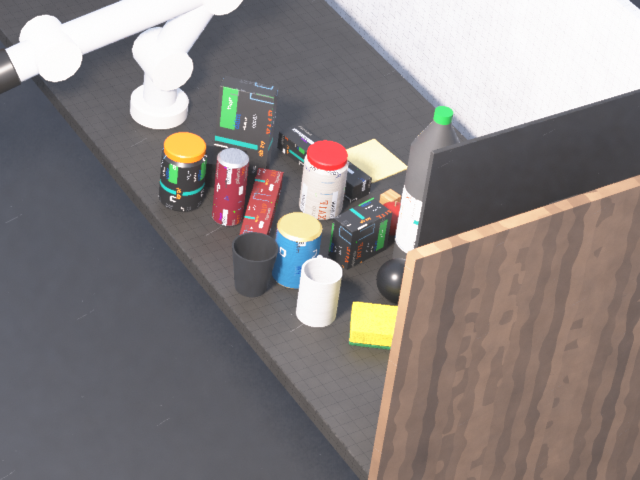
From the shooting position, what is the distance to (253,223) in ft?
11.527

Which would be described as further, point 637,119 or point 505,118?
point 505,118

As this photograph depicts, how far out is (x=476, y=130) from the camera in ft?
13.028

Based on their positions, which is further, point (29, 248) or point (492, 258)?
point (29, 248)

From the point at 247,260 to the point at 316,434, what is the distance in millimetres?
977

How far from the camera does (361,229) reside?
3.464 metres

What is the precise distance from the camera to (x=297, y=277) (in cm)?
343.0

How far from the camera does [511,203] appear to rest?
3.193 metres

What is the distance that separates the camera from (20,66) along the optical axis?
3.514 meters

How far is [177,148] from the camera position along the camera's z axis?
351.3 cm

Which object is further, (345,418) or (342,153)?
(342,153)

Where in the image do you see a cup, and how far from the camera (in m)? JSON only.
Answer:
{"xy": [253, 262], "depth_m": 3.361}

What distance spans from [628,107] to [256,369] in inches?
55.69

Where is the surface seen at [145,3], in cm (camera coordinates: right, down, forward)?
(-30.0, -40.7, 358.3)

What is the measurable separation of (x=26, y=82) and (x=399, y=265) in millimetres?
1925

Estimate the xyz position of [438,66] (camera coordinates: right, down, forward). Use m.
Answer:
(0.229, -0.335, 4.024)

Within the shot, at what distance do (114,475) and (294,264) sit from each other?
0.897 m

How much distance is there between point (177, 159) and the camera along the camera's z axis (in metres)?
3.502
